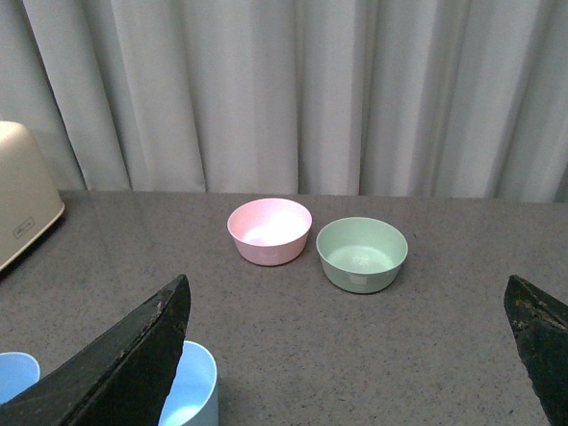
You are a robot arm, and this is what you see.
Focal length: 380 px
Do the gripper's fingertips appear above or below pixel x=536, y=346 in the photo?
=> Above
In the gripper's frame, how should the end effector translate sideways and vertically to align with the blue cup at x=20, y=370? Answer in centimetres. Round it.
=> Left by 24 centimetres, then down by 21 centimetres
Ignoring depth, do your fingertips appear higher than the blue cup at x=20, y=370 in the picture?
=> Yes
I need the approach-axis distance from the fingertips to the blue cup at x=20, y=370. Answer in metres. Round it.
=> Approximately 0.12 metres
